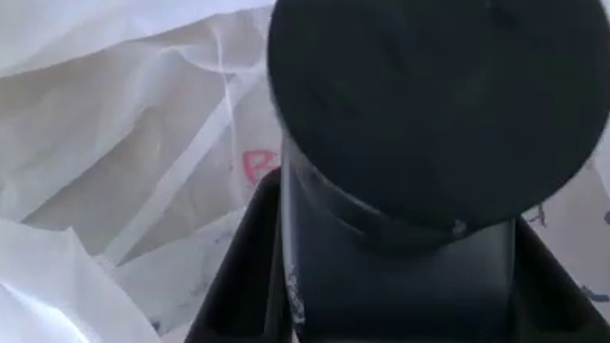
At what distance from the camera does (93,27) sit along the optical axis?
0.22m

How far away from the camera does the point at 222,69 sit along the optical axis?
0.23 meters

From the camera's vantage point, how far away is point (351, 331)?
8.1 centimetres

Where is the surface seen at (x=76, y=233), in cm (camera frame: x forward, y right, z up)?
(19.9, -8.9, -2.5)

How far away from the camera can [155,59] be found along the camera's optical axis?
0.748ft

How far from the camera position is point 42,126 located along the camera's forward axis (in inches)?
8.33

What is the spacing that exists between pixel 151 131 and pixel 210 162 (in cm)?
2.8

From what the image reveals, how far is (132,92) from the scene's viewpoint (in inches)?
8.74

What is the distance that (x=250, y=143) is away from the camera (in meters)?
0.22

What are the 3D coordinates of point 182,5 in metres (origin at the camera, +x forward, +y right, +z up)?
(0.230, -0.054, 0.073)

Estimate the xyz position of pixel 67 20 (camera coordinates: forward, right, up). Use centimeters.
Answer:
(21.9, -9.9, 6.3)

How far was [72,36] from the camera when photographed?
0.22 m

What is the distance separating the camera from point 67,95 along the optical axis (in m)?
0.22

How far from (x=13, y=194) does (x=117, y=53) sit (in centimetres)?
7.3

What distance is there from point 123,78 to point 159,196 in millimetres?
55

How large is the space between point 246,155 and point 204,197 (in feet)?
0.09

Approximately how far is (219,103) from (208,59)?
0.02m

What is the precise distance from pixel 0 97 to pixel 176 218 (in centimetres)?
8.7
